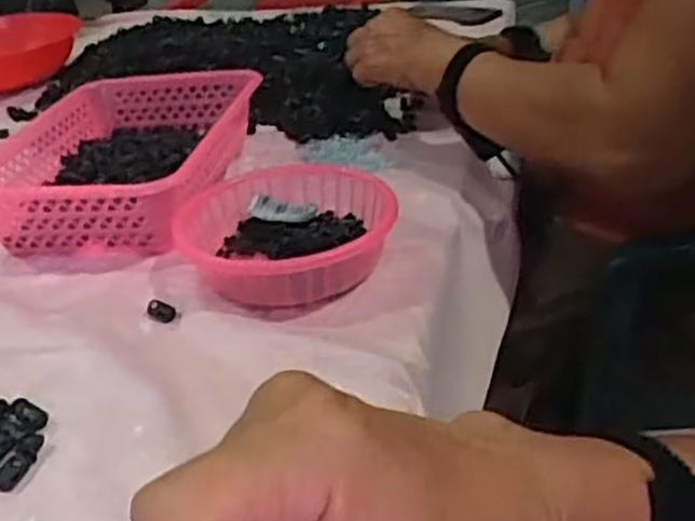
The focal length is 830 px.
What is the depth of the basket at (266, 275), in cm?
65.3
